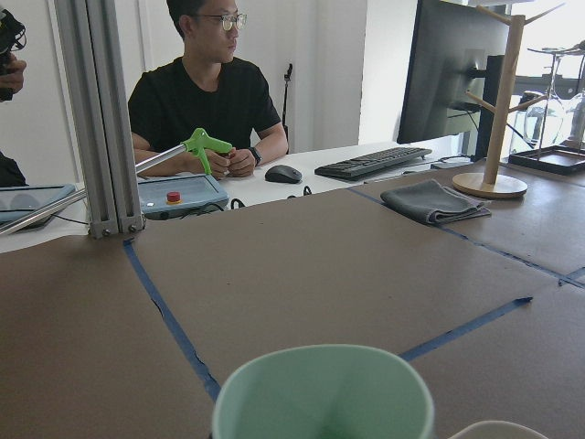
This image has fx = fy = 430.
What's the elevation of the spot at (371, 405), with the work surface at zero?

About 96 millimetres.

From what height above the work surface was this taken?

About 232 millimetres.

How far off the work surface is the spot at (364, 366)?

About 110 millimetres.

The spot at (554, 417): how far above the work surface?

About 0 millimetres.

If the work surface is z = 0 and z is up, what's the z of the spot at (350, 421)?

About 86 millimetres.

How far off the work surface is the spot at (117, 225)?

About 19 millimetres.

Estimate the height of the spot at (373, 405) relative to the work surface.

About 97 millimetres.

